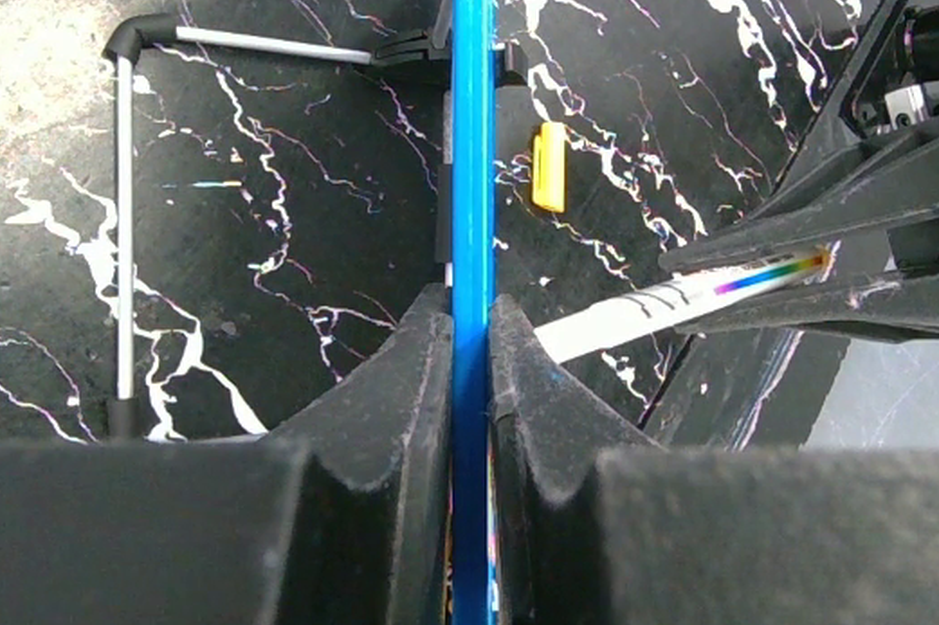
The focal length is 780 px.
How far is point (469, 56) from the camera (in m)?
0.12
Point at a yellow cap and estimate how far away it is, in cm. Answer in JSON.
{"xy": [550, 134], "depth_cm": 37.4}
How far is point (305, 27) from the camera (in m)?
0.31
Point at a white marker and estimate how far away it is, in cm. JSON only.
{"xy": [620, 319], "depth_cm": 17.1}
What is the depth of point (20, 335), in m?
0.25
